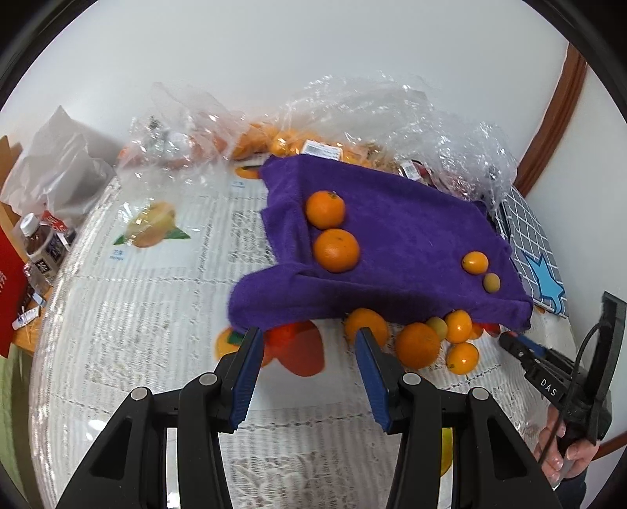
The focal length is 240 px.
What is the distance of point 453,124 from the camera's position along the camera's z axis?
308mm

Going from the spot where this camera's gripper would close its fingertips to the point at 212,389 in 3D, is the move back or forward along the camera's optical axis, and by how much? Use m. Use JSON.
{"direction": "back", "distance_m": 0.061}

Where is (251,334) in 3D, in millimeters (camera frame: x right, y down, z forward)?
(-26, 29, 106)

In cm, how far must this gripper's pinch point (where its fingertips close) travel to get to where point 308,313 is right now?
5.7

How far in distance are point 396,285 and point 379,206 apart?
0.13m

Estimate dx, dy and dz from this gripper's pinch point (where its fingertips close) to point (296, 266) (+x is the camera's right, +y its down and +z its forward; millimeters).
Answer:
(-9, -38, 43)

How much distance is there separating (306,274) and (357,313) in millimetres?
50

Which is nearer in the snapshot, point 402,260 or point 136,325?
point 136,325

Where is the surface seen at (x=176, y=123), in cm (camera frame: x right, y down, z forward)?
(-16.9, -18.8, 22.8)

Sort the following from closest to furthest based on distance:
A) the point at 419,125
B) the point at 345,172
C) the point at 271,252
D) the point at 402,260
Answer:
1. the point at 271,252
2. the point at 402,260
3. the point at 345,172
4. the point at 419,125

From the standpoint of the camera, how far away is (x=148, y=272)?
0.19 m

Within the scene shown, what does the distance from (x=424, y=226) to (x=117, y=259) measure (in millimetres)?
385

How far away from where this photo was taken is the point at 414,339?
17.6 centimetres

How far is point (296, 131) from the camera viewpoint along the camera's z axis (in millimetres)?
336

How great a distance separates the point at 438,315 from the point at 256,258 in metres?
0.18

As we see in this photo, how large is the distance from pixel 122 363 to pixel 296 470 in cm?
15.0

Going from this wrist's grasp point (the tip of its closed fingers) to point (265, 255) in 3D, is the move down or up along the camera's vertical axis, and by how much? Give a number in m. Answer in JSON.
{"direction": "up", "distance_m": 0.050}

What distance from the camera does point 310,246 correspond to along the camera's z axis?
0.751 feet

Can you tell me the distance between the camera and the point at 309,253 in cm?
21.9

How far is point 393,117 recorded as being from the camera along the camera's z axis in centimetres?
35.0

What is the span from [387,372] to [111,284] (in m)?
0.23

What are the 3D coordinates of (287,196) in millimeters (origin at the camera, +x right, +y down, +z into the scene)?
(-21, -73, 224)

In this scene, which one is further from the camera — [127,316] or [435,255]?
[435,255]

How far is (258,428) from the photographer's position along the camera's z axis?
0.14 metres

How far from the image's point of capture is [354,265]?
8.68 inches

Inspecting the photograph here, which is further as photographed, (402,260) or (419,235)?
(419,235)

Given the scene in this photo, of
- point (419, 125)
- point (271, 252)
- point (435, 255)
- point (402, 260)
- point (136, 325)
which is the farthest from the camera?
point (419, 125)
